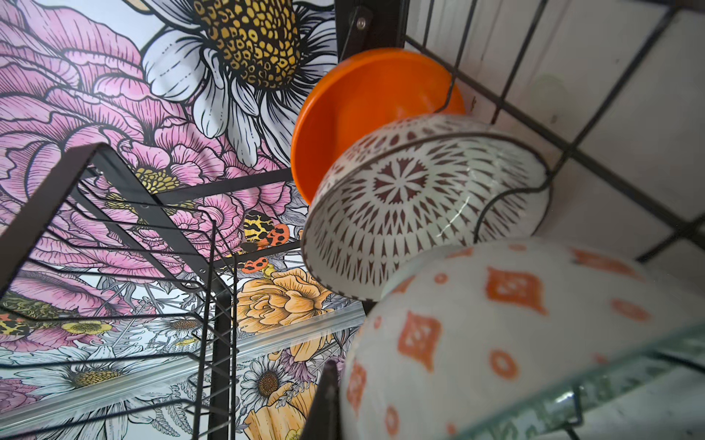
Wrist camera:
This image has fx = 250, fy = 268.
[request] How far does point [328, 242] lie from the point of view of this shot?
[reply] 0.14 m.
[request] Point [314, 212] — depth?
[reply] 0.10 m.
[request] Guess how far point [398, 231] is from the lens.
[reply] 0.16 m.
[request] Next, the distance between point [328, 242] and point [94, 189].
[reply] 0.31 m.
[request] Of point [242, 26] and point [433, 89], which sits deeper in the scene?
[reply] Point [242, 26].
[request] camera to point [94, 189] distance pls
[reply] 0.28 m.
[request] From the camera's point of view, is point [285, 93] more than 0.2 m away? Answer yes or no.
[reply] Yes.
